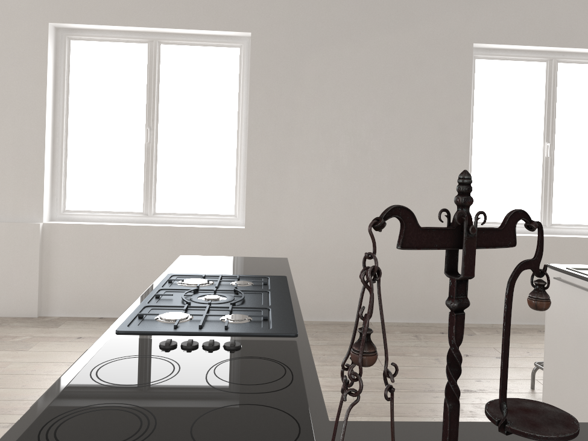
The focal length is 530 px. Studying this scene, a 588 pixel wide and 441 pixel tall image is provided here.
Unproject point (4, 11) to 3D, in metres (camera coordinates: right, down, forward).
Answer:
(-2.54, -1.83, 4.55)

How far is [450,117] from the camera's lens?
4.86 metres

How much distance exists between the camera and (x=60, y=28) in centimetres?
476

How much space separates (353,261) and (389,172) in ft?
2.89

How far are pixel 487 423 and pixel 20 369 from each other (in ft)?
11.1

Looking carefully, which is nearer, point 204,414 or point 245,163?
point 204,414

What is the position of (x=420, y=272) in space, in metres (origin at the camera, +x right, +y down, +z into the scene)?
(1.17, 0.48, 4.98)

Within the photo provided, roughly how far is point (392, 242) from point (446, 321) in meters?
0.90

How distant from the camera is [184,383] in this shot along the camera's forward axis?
46.8 inches

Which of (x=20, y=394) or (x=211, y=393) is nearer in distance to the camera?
(x=211, y=393)

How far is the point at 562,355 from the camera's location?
286cm

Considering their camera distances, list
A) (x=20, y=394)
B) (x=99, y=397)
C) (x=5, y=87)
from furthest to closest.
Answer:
(x=5, y=87) → (x=20, y=394) → (x=99, y=397)

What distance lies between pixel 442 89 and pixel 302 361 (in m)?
4.03

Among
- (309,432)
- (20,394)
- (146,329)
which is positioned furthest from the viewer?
(20,394)

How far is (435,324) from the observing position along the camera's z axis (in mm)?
4964

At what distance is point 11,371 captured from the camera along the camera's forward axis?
355 cm

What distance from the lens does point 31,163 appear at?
470 cm

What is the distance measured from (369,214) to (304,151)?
2.74ft

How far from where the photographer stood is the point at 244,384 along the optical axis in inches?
46.9

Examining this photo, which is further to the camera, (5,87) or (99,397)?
(5,87)

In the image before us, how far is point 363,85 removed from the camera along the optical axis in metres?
4.79

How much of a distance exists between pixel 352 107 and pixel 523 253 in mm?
2111

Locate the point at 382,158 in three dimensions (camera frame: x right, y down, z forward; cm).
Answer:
(81, -57, 486)
